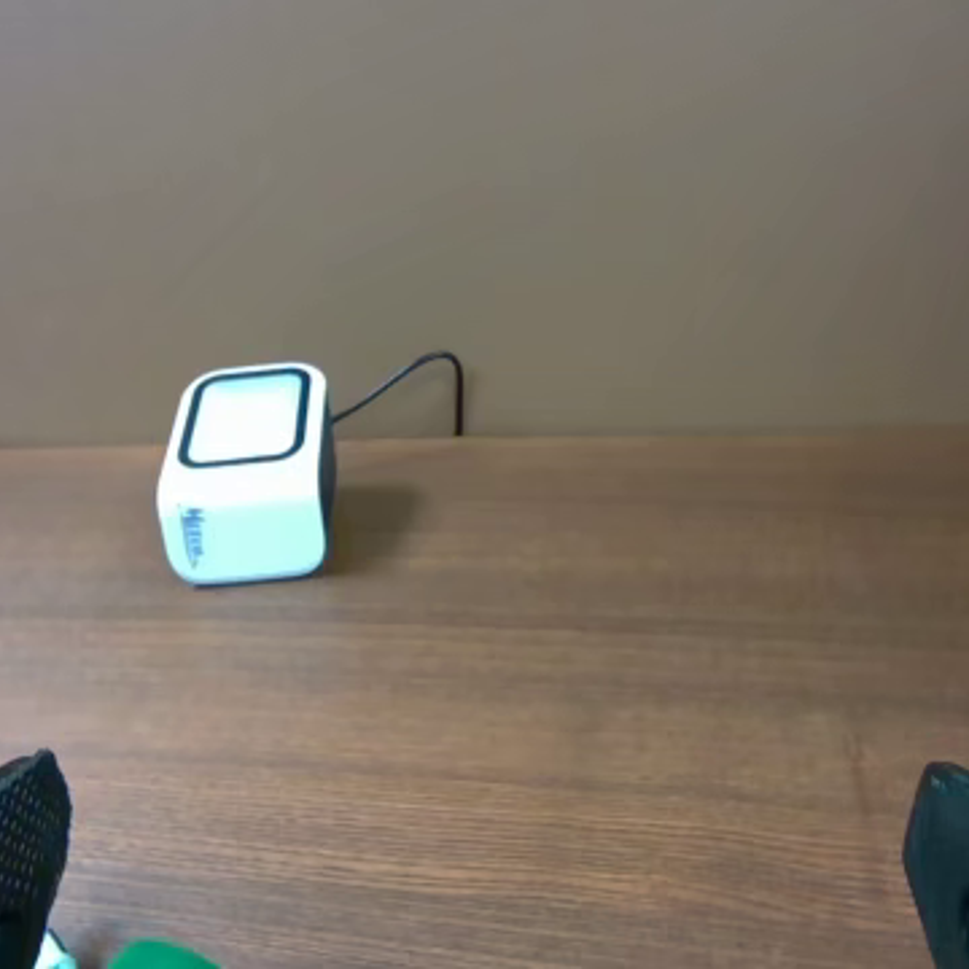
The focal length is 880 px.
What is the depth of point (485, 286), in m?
0.59
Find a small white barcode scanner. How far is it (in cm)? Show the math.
Location: (246, 472)
Opposite edges: (160, 481), (334, 467)
Size in pixels = √((334 − 160)² + (481 − 467)²) = 175 px
Actual size ≈ 9.4 cm
Distance from the camera = focal length × actual size / size in pixels = 880 × 9.4 / 175 = 47.3 cm
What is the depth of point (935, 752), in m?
0.33
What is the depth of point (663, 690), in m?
0.38
